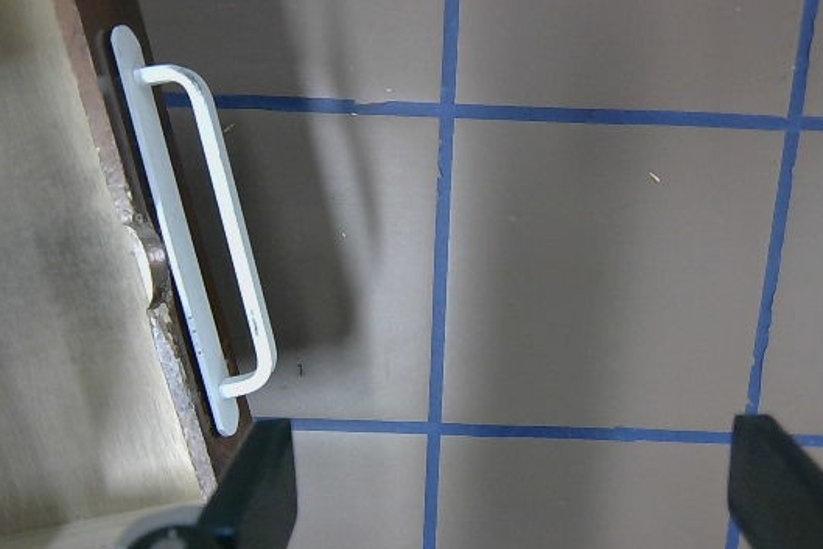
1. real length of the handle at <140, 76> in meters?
Approximately 0.174m
